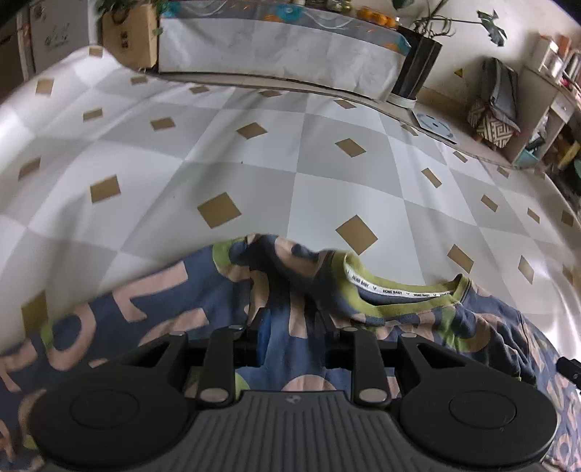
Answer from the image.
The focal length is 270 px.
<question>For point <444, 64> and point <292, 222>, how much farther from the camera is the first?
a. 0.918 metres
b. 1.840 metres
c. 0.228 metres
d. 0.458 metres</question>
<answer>a</answer>
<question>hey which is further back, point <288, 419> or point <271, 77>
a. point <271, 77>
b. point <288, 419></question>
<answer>a</answer>
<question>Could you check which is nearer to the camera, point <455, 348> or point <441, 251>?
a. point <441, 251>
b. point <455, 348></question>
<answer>b</answer>
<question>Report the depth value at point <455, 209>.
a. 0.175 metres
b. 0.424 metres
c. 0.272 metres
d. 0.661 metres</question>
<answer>b</answer>
